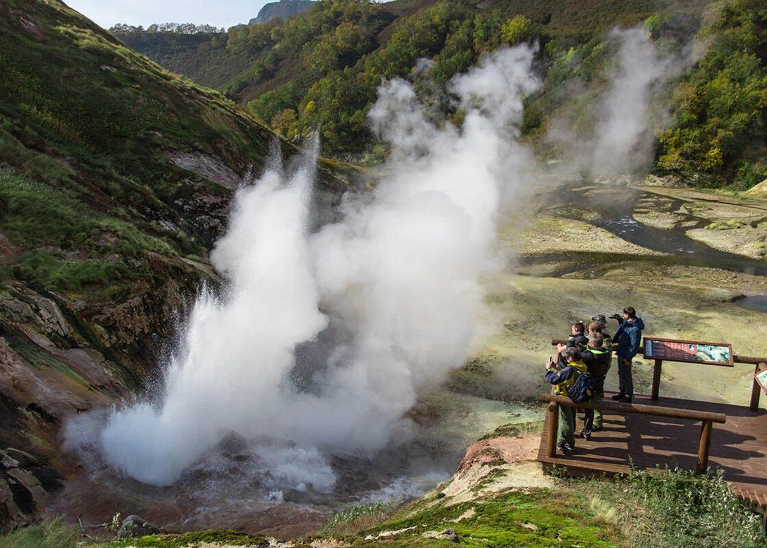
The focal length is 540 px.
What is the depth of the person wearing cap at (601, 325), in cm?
680.1
